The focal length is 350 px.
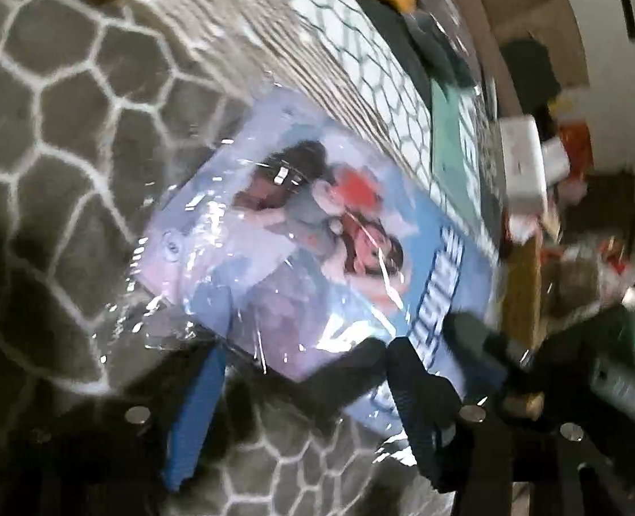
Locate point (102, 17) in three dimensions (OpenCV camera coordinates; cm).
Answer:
(-7.6, -8.7, 8.6)

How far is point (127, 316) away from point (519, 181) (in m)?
0.601

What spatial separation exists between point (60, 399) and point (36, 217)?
0.175ft

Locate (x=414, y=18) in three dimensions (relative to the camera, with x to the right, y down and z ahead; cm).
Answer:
(9.9, -23.8, 28.2)

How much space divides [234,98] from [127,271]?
0.276 feet

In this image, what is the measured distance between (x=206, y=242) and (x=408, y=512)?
0.289 m

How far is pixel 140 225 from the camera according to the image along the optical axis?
0.103 meters

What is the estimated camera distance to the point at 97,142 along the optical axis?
0.091 m

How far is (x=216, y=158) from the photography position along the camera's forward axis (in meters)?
0.123

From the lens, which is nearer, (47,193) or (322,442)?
(47,193)

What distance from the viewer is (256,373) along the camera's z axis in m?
0.136

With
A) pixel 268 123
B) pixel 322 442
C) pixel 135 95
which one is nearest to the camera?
pixel 135 95

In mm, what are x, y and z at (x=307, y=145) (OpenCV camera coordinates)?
(-4, -46, 139)

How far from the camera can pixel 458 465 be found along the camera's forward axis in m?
0.068

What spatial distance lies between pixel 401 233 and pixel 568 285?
19.14 inches

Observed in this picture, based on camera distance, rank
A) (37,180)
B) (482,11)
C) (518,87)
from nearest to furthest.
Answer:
(37,180) → (482,11) → (518,87)

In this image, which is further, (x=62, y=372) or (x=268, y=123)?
(x=268, y=123)

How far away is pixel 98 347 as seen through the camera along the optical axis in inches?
3.49

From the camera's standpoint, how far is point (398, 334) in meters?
0.132

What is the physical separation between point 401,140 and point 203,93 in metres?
0.178

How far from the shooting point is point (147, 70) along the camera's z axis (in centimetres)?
10.3

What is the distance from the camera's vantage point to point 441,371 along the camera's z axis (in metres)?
0.139
